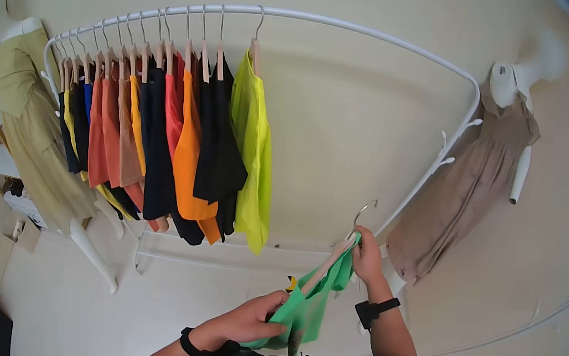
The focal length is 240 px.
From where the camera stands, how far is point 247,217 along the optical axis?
61.7 centimetres

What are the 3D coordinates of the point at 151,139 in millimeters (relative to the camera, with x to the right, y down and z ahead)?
(-267, -81, 419)

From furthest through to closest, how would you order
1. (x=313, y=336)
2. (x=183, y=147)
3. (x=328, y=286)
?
1. (x=313, y=336)
2. (x=328, y=286)
3. (x=183, y=147)

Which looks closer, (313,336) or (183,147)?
(183,147)

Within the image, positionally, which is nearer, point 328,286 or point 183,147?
point 183,147

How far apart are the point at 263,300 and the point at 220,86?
16.17 inches

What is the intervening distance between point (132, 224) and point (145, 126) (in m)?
1.065

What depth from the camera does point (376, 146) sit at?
1111 millimetres

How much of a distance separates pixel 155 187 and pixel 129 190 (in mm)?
204

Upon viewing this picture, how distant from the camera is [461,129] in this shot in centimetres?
59.4

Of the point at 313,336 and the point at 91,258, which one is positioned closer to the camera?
the point at 313,336

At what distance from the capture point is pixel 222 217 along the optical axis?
700 millimetres

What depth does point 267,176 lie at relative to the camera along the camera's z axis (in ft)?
1.742

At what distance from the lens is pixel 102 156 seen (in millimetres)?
447

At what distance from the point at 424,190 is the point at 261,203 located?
2.542ft

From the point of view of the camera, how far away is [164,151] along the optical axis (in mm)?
451

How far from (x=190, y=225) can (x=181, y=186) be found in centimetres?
32.7

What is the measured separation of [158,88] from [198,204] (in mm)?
288

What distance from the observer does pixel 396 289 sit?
3.317 ft

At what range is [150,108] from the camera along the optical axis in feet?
1.327

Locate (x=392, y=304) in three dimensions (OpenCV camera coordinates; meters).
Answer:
(0.238, 0.265, 0.414)

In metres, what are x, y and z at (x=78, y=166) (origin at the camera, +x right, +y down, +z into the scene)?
(-0.572, -0.043, 0.468)

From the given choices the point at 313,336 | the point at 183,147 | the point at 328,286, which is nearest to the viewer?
the point at 183,147
